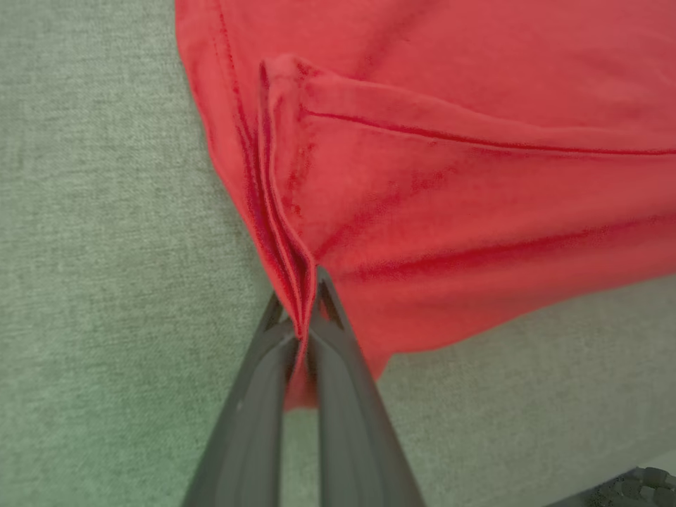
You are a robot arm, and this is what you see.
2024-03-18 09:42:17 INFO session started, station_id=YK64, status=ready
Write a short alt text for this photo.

Gripper pinching the edge of a red cloth

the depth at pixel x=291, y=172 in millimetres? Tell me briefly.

Pixel x=291, y=172 sits 115 millimetres from the camera.

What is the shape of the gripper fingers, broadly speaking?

Long and tapered

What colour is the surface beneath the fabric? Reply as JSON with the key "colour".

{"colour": "greyish green"}

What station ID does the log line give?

YK64

